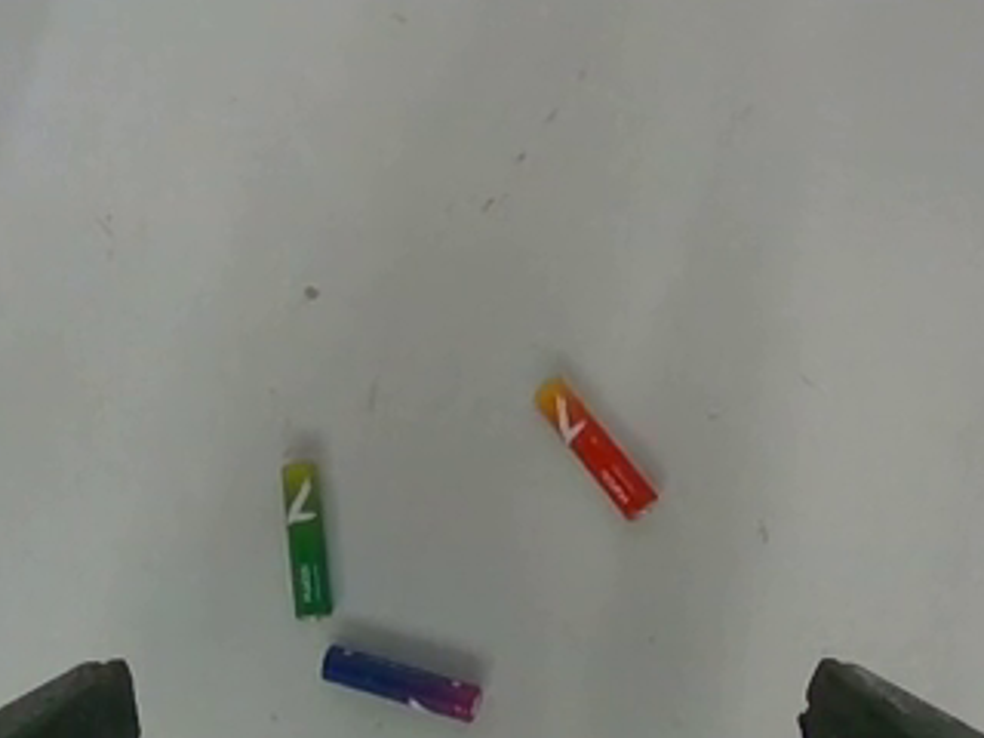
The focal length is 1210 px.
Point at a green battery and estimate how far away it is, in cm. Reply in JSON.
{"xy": [299, 475], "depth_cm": 33.4}
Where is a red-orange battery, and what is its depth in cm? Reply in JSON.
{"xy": [567, 413], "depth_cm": 32.0}
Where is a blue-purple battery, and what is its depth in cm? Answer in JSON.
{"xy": [388, 681], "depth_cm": 32.1}
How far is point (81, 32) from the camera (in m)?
0.372
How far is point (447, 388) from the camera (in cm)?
33.5
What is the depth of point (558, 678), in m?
0.320
